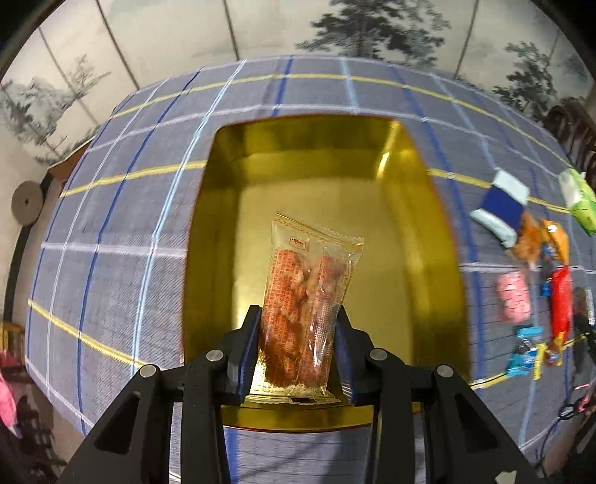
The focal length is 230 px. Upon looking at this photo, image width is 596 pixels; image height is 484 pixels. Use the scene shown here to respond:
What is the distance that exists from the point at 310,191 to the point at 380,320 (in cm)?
12.8

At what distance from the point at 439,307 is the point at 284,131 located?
0.203 meters

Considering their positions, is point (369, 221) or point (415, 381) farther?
point (369, 221)

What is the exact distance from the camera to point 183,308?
0.399 ft

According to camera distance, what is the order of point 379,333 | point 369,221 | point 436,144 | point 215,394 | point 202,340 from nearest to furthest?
point 215,394 < point 202,340 < point 379,333 < point 369,221 < point 436,144

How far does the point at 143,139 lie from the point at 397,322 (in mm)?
411

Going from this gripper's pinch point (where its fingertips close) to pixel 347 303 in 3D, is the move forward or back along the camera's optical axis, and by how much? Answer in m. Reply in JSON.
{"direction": "forward", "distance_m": 0.037}

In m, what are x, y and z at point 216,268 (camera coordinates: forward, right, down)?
(0.175, -0.064, 0.012)

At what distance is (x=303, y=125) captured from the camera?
0.628 ft

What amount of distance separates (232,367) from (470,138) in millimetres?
386

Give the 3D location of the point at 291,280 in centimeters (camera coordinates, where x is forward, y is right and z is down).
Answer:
(11.1, -0.3, 1.3)

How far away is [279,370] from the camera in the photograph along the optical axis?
9.8 centimetres

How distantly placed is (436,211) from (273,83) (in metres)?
0.319

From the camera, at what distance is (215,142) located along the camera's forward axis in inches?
6.98

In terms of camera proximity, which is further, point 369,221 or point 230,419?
point 369,221

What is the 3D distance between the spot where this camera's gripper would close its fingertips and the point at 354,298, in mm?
58

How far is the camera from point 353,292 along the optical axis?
0.559 ft

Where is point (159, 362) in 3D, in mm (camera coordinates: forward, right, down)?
(155, -118, 94)

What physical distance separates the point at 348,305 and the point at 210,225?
12.3 centimetres

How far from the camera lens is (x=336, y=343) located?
3.82 inches

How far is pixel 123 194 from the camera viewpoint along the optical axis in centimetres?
22.9

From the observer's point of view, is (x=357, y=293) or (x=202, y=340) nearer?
(x=202, y=340)

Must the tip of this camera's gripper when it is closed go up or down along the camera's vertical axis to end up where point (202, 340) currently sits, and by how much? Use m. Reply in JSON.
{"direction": "down", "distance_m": 0.024}

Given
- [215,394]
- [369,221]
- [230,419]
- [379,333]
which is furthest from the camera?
[369,221]

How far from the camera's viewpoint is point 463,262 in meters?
0.171

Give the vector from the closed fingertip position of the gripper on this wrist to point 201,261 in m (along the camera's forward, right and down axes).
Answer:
(0.021, -0.067, -0.029)

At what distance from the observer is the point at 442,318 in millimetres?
138
